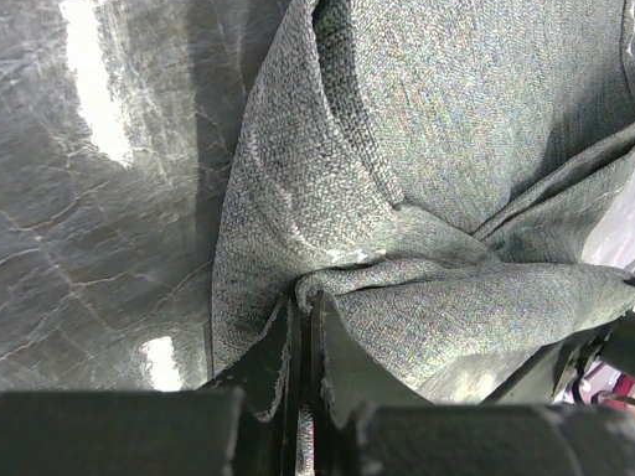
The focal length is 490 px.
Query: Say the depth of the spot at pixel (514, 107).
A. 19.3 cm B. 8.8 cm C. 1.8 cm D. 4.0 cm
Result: A.
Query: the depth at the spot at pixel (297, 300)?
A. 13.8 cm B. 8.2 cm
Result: A.
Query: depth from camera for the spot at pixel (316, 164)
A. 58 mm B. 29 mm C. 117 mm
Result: C.
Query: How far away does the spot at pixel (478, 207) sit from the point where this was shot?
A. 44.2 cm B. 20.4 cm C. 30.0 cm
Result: B.
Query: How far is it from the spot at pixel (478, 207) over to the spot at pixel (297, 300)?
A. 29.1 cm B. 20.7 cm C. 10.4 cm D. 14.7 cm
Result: C.
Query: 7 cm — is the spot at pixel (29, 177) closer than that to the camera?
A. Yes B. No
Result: B.
